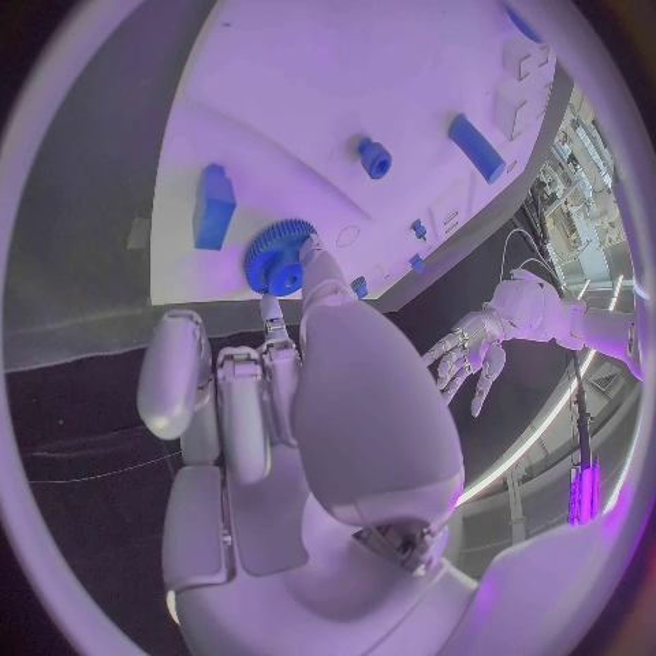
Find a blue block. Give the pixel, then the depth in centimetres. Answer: (212,205), 5.4 centimetres
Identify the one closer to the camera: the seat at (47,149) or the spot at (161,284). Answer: The camera can't see the seat from here.
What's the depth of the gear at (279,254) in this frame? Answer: 12.3 centimetres.
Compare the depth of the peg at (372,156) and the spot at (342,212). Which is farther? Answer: The spot at (342,212).
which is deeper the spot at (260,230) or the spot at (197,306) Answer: The spot at (197,306).
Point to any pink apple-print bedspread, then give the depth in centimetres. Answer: I don't see any pink apple-print bedspread in this image.
